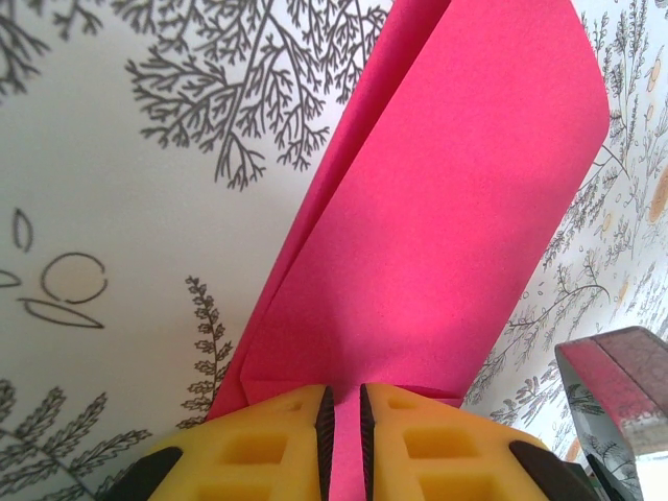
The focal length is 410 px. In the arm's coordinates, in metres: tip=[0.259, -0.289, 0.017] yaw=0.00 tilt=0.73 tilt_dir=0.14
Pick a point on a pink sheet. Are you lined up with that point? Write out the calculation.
Pink sheet: pixel (472, 130)
Spot straight below the gripper: (335, 392)
Offset right in the image: about 0.042 m
Offset up in the image: about 0.057 m
Image right, in the arm's axes = (cos(yaw), sin(yaw)) = (cos(0.00), sin(0.00)) = (1.000, 0.000)
Image up, in the arm's axes = (-sin(yaw), cos(yaw)) = (0.000, 1.000)
Move = offset right * image right + offset up * image up = 0.042 * (1.000, 0.000) + 0.057 * (0.000, 1.000) = (0.042, 0.057) m
Target = tip + move = (0.259, -0.289) + (0.042, 0.057) = (0.301, -0.232) m
Length of the move = sqrt(0.042^2 + 0.057^2) = 0.071 m
Lined up (within 0.02 m)? 0.071 >= 0.02, so no
